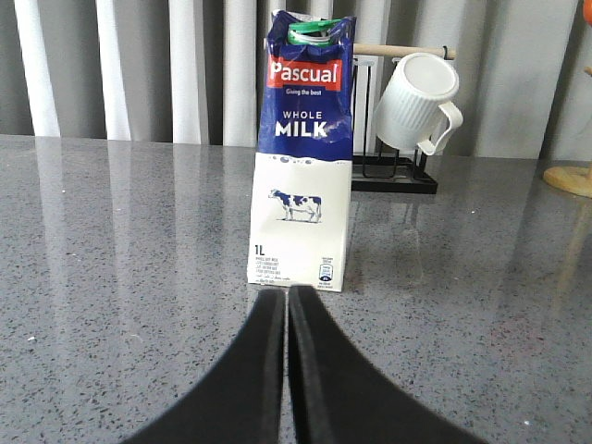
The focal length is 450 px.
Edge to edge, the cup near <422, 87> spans 9.7 cm.
